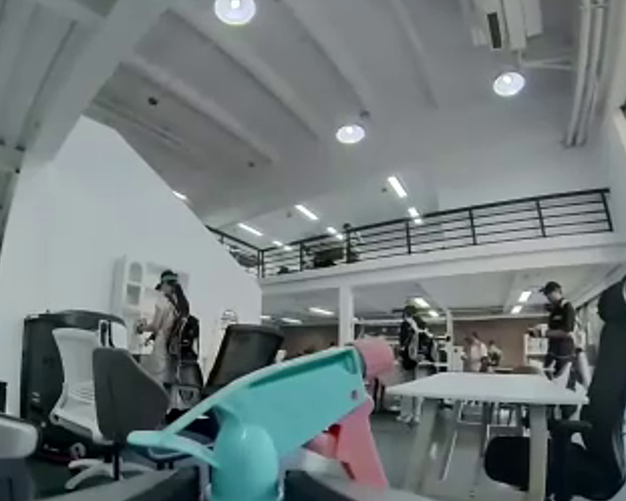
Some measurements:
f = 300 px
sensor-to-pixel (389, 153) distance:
6.9 m.
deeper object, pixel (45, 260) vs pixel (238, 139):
Pixel (238, 139).
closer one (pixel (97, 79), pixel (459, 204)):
Pixel (97, 79).
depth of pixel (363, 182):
7.2 m.
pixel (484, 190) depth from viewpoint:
6.1 m.
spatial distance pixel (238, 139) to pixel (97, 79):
6.0 m.
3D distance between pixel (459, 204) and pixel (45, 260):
6.9 m.
